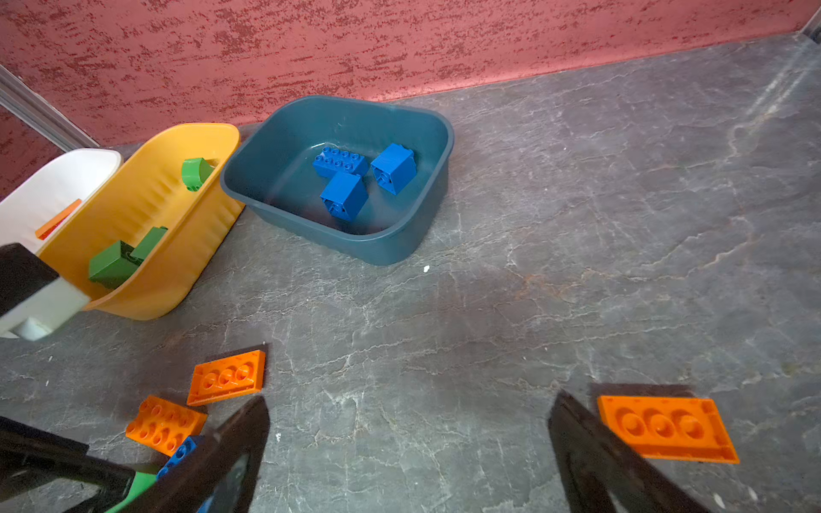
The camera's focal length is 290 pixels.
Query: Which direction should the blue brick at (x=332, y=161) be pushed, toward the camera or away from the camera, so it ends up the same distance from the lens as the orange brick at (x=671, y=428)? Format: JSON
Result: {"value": "toward the camera"}
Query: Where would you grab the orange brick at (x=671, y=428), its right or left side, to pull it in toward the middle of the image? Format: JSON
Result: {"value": "left"}
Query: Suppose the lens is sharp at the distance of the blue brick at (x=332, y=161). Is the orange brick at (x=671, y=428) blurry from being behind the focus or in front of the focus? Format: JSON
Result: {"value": "in front of the focus"}
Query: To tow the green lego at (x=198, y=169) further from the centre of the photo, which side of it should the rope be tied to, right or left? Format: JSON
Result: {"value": "left"}
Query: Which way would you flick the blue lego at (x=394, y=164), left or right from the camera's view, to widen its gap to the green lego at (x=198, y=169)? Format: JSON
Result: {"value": "right"}
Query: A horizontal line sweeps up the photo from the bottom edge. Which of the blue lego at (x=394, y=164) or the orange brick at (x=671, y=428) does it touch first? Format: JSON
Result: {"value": "the orange brick"}
